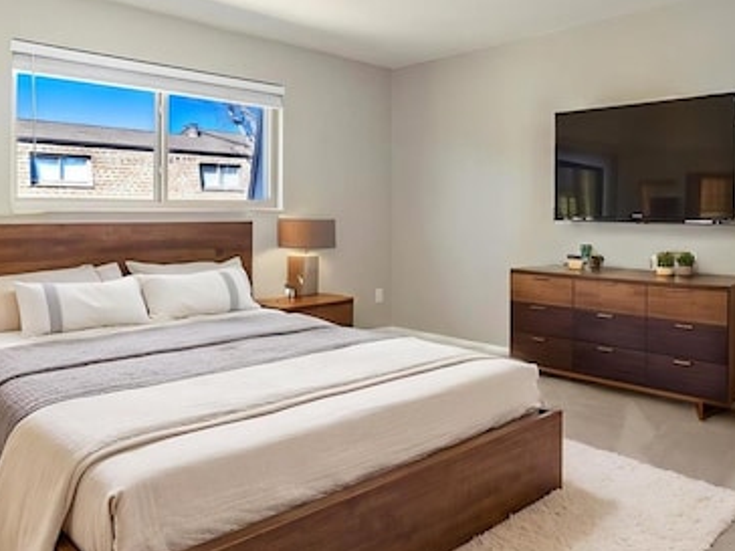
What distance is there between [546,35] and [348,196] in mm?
2050

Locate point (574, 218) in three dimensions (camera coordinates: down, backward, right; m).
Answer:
(-0.42, -4.61, 1.48)

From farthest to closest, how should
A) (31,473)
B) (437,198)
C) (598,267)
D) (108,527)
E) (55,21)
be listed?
(437,198) > (598,267) > (55,21) > (31,473) > (108,527)

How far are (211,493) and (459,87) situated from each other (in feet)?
14.3

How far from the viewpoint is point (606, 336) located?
163 inches

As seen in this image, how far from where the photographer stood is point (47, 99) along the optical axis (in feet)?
12.3

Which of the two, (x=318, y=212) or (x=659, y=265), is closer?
(x=659, y=265)

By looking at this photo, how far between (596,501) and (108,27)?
3.78 m

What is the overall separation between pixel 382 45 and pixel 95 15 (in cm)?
220

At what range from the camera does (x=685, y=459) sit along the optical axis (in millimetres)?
3278

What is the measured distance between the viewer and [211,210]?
4562mm

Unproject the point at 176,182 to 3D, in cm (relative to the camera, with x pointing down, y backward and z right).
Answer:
(-67, -445, -137)

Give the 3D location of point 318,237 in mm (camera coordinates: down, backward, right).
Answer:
(-299, -4751, -378)

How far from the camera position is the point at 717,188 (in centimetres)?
392

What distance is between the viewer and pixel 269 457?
1862 mm

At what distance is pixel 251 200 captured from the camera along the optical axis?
16.0 feet

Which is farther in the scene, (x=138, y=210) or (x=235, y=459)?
(x=138, y=210)

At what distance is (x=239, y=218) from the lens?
15.4 ft

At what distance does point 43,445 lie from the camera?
189 centimetres

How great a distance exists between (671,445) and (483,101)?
2.93m

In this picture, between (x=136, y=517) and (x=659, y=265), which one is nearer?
(x=136, y=517)

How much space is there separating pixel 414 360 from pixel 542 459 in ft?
2.17

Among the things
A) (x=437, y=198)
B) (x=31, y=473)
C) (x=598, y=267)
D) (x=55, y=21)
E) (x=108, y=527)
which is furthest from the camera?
(x=437, y=198)
